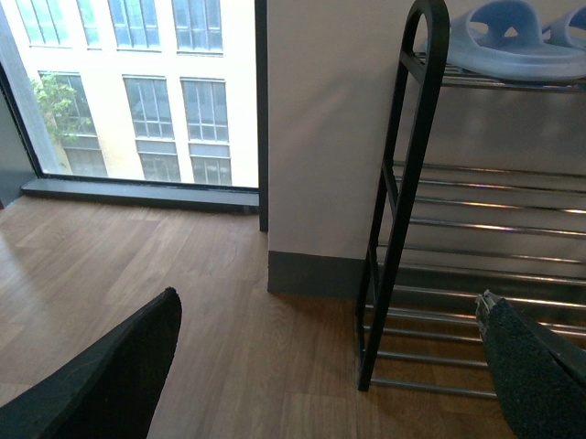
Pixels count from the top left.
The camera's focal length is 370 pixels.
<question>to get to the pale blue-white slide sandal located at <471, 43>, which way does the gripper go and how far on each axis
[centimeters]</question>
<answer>Right by 18.0 cm / up by 4.4 cm / forward by 34.9 cm</answer>
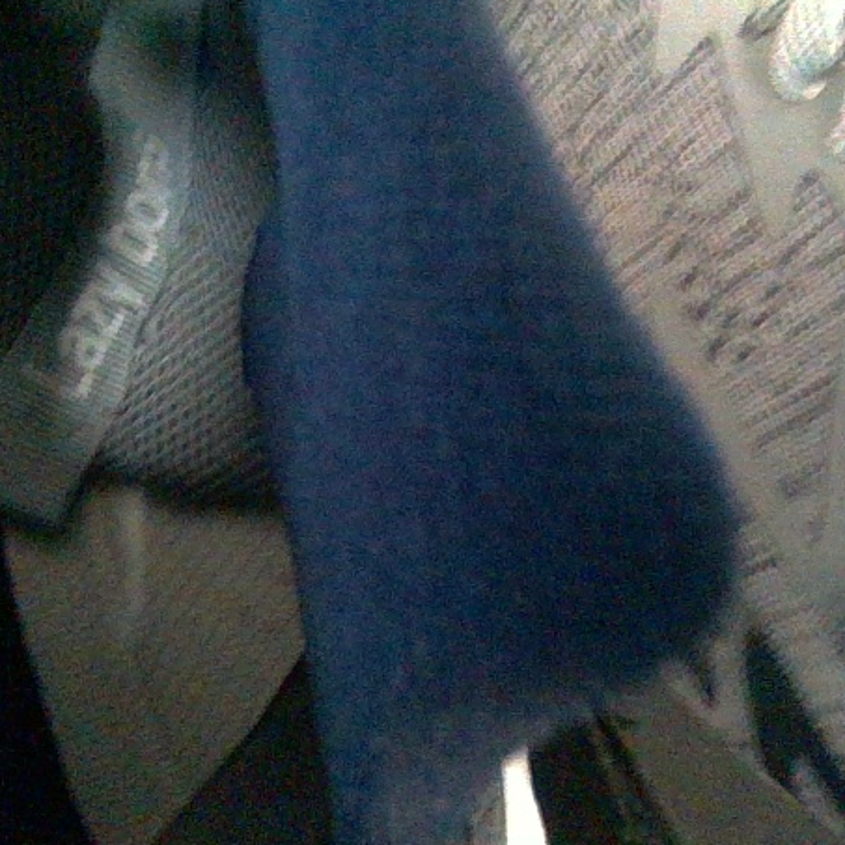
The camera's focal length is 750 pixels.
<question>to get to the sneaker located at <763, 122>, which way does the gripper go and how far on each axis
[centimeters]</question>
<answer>Right by 3.9 cm / up by 5.4 cm / forward by 2.2 cm</answer>
